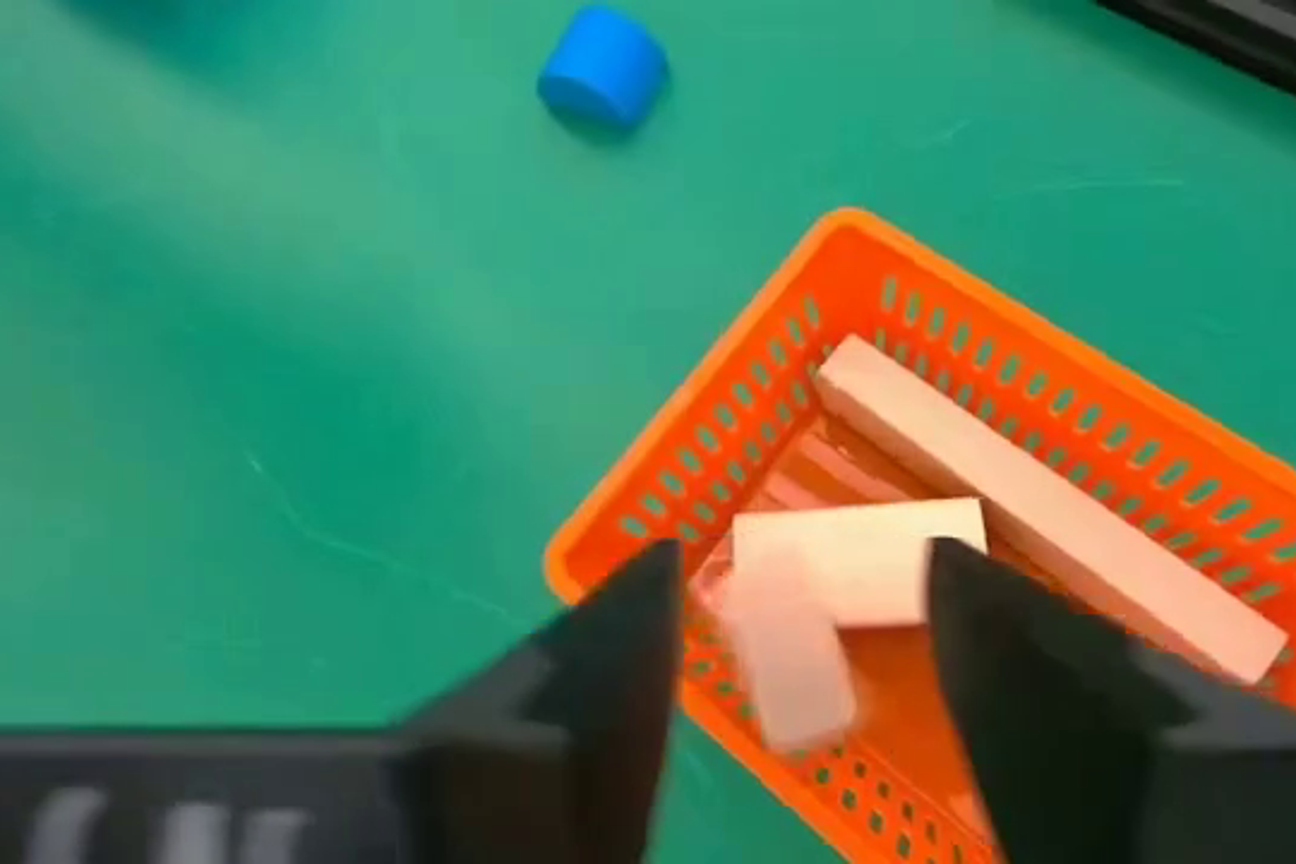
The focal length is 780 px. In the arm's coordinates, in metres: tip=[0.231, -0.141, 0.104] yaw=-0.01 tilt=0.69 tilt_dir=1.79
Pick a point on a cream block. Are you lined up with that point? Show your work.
Cream block: at (834, 574)
Going straight down, the gripper lands at: (833, 609)
Gap right in the image: about 0.001 m
Gap up in the image: about 0.008 m
Image right, in the arm's axes = (cos(yaw), sin(yaw)) = (cos(-0.01), sin(-0.01)) = (1.000, -0.010)
Image up, in the arm's axes = (-sin(yaw), cos(yaw)) = (0.010, 1.000)
Move = gap right * image right + gap up * image up = 0.001 * (1.000, -0.010) + 0.008 * (0.010, 1.000) = (0.001, 0.008) m
Target = tip + move = (0.231, -0.141) + (0.001, 0.008) = (0.232, -0.133) m
Length of the move = sqrt(0.001^2 + 0.008^2) = 0.008 m
Lined up (within 0.02 m)? 0.008 < 0.02, so yes
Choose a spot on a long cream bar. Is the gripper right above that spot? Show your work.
Long cream bar: at (1035, 514)
Going straight down, the gripper lands at: (833, 609)
Gap right in the image: about 0.047 m
Gap up in the image: about 0.020 m
Image right, in the arm's axes = (cos(yaw), sin(yaw)) = (cos(-0.01), sin(-0.01)) = (1.000, -0.010)
Image up, in the arm's axes = (-sin(yaw), cos(yaw)) = (0.010, 1.000)
Move = gap right * image right + gap up * image up = 0.047 * (1.000, -0.010) + 0.020 * (0.010, 1.000) = (0.047, 0.020) m
Target = tip + move = (0.231, -0.141) + (0.047, 0.020) = (0.278, -0.121) m
Length of the move = sqrt(0.047^2 + 0.020^2) = 0.051 m
Lined up (within 0.02 m)? 0.051 >= 0.02, so no
